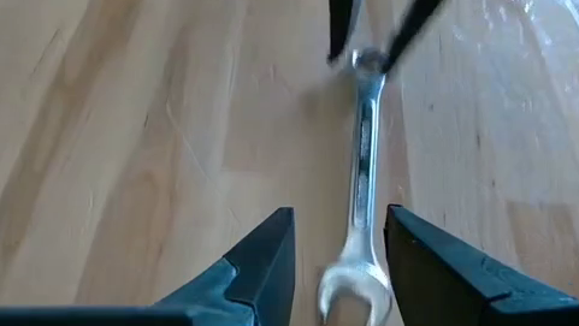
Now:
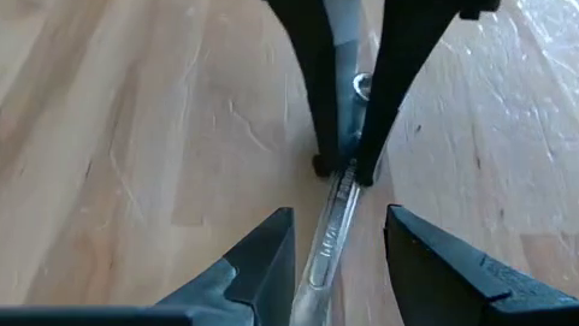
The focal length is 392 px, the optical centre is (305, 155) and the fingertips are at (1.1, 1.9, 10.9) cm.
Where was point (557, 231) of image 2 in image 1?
[536, 201]
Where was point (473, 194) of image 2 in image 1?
[472, 165]
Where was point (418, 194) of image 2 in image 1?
[427, 160]
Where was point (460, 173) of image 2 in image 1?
[462, 146]
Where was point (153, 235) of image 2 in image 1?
[206, 177]
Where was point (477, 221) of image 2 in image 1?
[473, 187]
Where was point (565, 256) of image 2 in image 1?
[539, 221]
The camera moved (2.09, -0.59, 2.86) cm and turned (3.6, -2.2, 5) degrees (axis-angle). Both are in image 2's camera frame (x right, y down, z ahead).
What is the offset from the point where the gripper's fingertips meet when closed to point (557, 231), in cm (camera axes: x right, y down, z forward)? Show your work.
In image 1: (536, 201)
Lens distortion: small
With the camera's turn undone = (536, 201) rotated by (-3.6, 2.2, -5) degrees = (563, 206)
Parallax in y = 206 - 231 = -25 px
Pixels from centre = 206 - 155 = 51 px
Depth = (focal length * move down - pixels from centre * move ahead) / parallax = (392 * (-0.59) - 51 * 2.86) / (-25) = (-231.28 - 145.86) / (-25) = -377.14 / (-25) = 15.1 cm
Right of the camera = (x - centre x) * depth / focal length = (557 - 305) * 15.1 / 392 = 9.7 cm
Down from the camera = (y - centre y) * depth / focal length = (231 - 155) * 15.1 / 392 = 2.9 cm
From the fingertips = (right, down, depth) - fingertips = (9.7, 2.9, 15.1) - (1.1, 1.9, 10.9) = (8.6, 1.0, 4.2) cm
Would the fingertips close on that exact spot? no
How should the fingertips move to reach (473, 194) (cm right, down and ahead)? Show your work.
In image 1: (472, 165)
Lens distortion: small
With the camera's turn undone = (472, 165) rotated by (-3.6, 2.2, -5) degrees = (492, 175)
Parallax in x = 492 - 473 = 19 px
Pixels from centre = 492 - 305 = 187 px
Depth = (focal length * move right - pixels from centre * move ahead) / parallax = (392 * 2.09 - 187 * 2.86) / 19 = (819.28 - 534.82) / 19 = 284.46 / 19 = 15.0 cm
Right of the camera = (x - centre x) * depth / focal length = (473 - 305) * 15.0 / 392 = 6.4 cm
Down from the camera = (y - centre y) * depth / focal length = (194 - 155) * 15.0 / 392 = 1.5 cm
From the fingertips = (right, down, depth) - fingertips = (6.4, 1.5, 15.0) - (1.1, 1.9, 10.9) = (5.3, -0.4, 4.1) cm
Would the fingertips close on that exact spot? no
